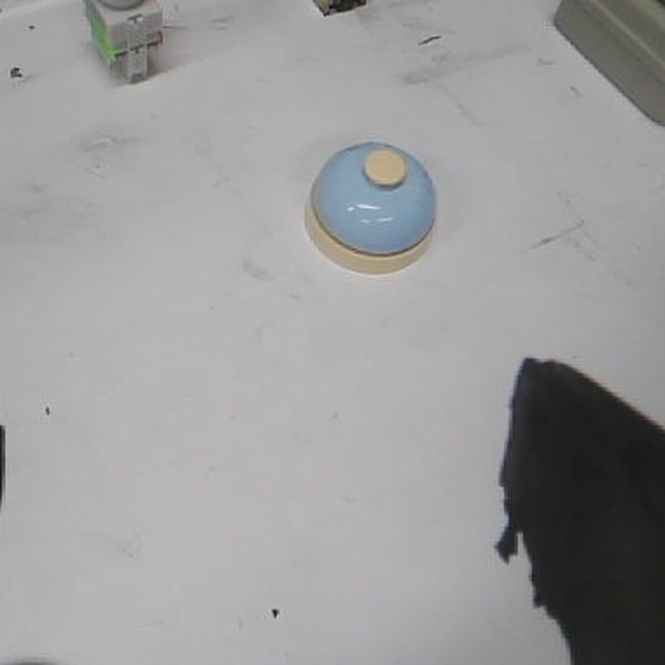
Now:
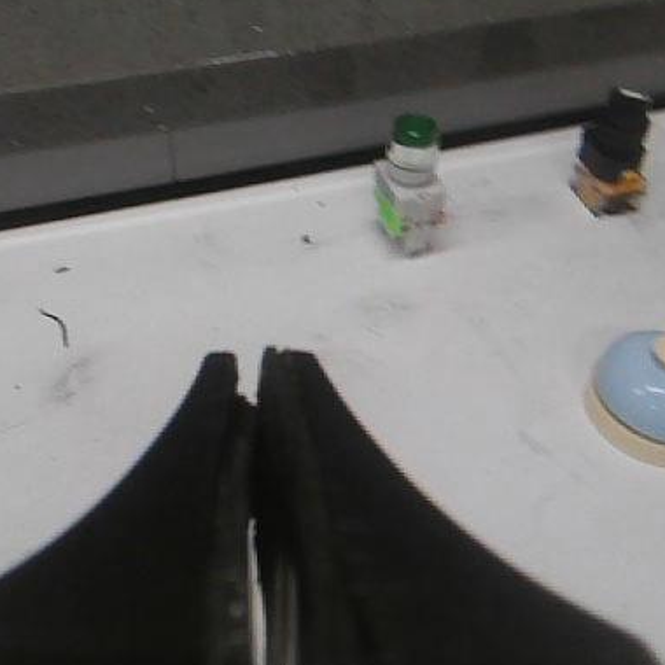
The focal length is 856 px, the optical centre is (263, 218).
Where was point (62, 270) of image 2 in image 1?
out of view
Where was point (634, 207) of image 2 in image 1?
[361, 1]
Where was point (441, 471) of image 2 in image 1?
[167, 314]
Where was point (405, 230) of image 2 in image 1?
[121, 55]
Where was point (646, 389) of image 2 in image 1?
[357, 206]
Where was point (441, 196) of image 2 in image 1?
[157, 16]
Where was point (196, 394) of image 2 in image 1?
on the gripper
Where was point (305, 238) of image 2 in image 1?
[14, 72]
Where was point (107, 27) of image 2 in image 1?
out of view
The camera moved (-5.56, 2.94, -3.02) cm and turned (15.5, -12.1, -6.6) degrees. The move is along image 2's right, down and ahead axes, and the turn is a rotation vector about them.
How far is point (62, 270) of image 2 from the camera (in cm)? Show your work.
Match in image 1: out of view, so can't triangulate
Depth by eye ≈ 49.8 cm
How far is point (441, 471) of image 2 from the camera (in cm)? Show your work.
Match in image 1: (167, 314)
Lens distortion: small
Without the rotation = (167, 314) rotated by (-15.5, 12.1, 6.6) degrees = (324, 560)
Disparity in x = 324 - 441 = -117 px
Pixels from centre = 324 - 263 = 61 px
Depth = (focal length * move right - pixels from centre * move ahead) / disparity = (856 * (-5.56) - 61 * (-3.02)) / (-117) = (-4759.36 - (-184.22)) / (-117) = -4575.14 / (-117) = 39.1 cm
